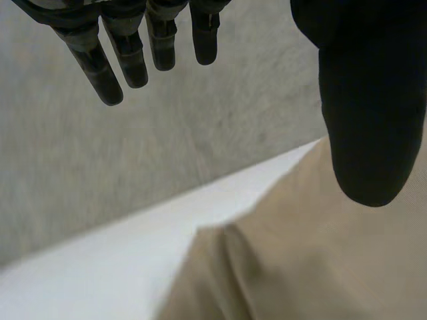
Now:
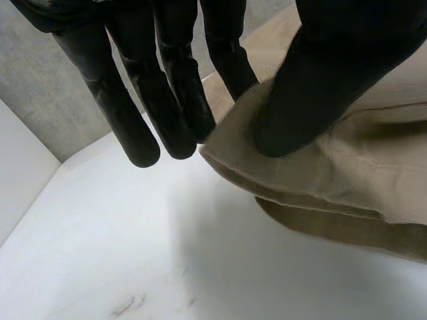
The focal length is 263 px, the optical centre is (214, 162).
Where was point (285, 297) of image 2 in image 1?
out of view
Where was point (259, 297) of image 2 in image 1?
out of view
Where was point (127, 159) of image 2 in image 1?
[60, 307]
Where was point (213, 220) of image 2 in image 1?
out of view
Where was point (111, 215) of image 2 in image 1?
out of view
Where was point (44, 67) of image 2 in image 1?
[3, 178]
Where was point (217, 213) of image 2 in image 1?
out of view
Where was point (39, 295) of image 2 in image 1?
out of view
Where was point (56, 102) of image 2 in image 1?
[5, 211]
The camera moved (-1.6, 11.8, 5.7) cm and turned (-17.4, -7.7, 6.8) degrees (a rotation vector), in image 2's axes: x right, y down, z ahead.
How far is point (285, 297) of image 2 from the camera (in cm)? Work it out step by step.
Same point in image 1: out of view, so can't triangulate
Depth by eye ~ 13.1 cm
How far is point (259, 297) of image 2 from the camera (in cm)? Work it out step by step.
Same point in image 1: out of view, so can't triangulate
Depth by eye ~ 13.7 cm
